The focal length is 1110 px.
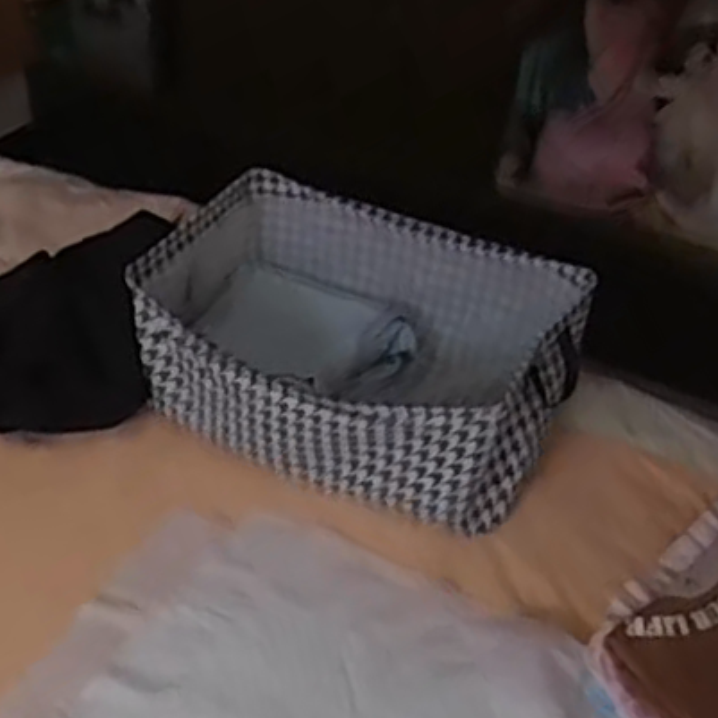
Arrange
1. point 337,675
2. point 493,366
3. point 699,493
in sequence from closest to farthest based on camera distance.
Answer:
point 337,675 < point 699,493 < point 493,366

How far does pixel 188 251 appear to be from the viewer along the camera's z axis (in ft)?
4.664

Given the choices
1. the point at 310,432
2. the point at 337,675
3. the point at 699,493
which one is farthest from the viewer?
the point at 699,493

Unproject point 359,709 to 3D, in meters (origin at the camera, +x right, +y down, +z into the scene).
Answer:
(0.000, 0.332, 1.056)

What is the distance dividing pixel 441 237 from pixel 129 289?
1.401 feet

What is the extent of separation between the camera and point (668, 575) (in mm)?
1170

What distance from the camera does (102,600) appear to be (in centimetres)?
114.4

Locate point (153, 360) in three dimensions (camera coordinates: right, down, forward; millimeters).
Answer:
(-246, 2, 1326)

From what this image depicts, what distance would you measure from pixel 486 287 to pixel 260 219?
32.8cm

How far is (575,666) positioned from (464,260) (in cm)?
59.0

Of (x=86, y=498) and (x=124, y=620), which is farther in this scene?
(x=86, y=498)

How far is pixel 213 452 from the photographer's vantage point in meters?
1.311

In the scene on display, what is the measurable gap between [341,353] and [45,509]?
397 millimetres

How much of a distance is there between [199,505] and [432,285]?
46.2cm

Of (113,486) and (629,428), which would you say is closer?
(113,486)

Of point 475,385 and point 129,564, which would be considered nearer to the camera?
point 129,564

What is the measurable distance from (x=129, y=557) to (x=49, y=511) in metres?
0.128

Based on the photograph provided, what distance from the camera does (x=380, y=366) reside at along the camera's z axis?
4.709 feet

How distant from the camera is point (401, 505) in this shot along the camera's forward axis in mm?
1278

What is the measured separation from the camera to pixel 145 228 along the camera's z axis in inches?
53.42

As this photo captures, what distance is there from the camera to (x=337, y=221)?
1.535 m

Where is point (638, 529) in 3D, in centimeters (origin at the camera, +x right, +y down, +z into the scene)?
(33.8, 20.6, 134.5)

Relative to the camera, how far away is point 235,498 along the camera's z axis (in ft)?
4.205
